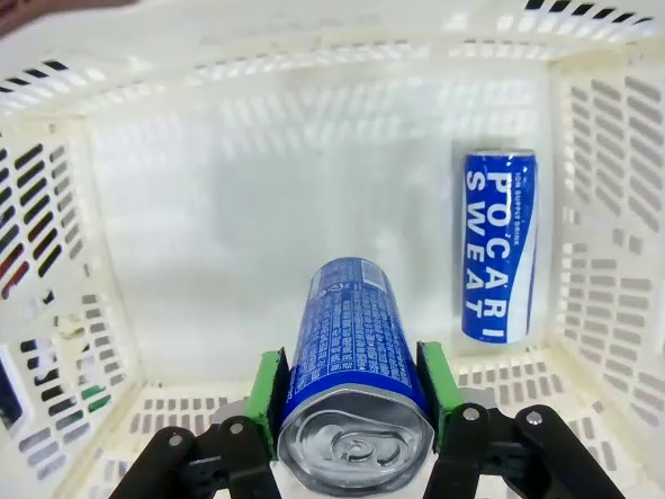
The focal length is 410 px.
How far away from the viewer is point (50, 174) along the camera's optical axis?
0.23 m

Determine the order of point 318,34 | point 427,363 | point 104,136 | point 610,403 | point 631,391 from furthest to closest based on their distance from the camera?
point 104,136
point 610,403
point 631,391
point 318,34
point 427,363

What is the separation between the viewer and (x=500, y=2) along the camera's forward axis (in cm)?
12.5

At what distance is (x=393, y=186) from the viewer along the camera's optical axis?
0.28m

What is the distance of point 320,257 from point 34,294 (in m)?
0.20

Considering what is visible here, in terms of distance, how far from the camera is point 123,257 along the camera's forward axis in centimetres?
29.7

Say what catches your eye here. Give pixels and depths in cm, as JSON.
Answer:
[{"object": "blue-and-white can", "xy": [357, 323], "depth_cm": 14.5}]

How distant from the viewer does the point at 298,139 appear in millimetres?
275

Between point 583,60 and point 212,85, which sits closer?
point 583,60

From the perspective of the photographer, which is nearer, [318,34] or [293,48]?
[318,34]

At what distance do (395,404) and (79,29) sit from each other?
14.5 centimetres

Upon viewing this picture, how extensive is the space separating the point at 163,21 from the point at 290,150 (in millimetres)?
169

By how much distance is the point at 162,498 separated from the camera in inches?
3.09

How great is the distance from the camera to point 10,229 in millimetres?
190

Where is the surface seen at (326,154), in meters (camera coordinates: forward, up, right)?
(0.278, 0.066, -0.004)

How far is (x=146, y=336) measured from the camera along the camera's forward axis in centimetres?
31.6

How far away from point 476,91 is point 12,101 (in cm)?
29.1

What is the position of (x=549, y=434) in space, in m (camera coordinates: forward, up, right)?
(0.088, -0.048, 0.057)
